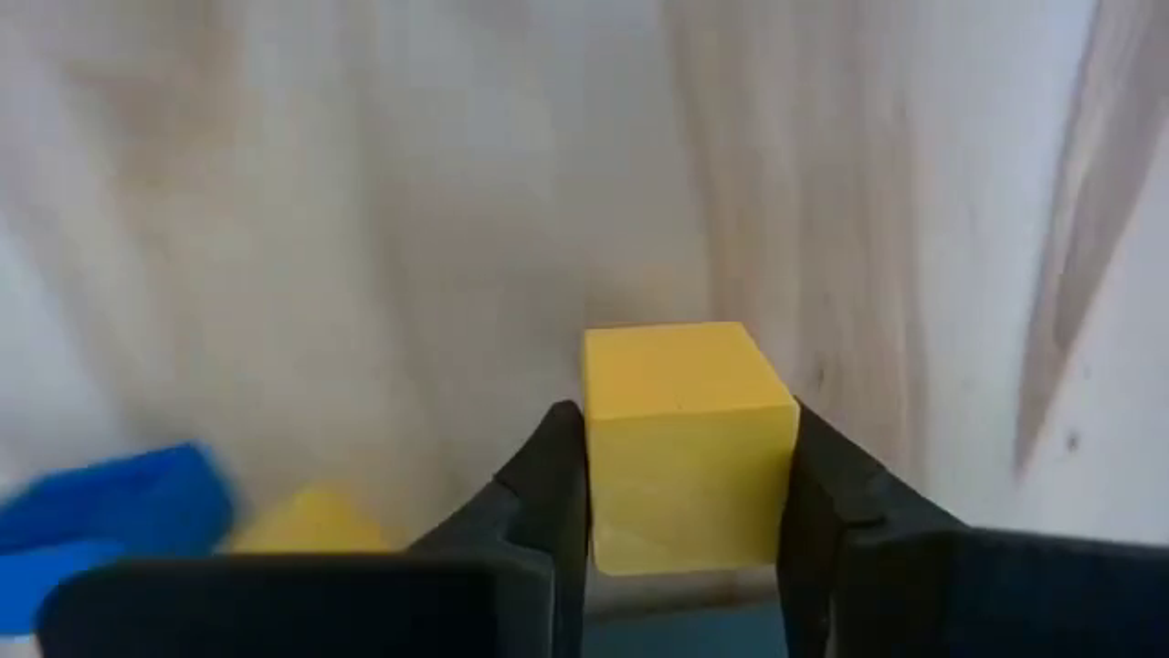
the yellow block at (691, 410) width	2.9 centimeters
the blue block at (143, 503) ↔ the yellow block at (691, 410) distance	11.6 centimeters
further back: the blue block at (143, 503) or the yellow block at (691, 410)	the blue block
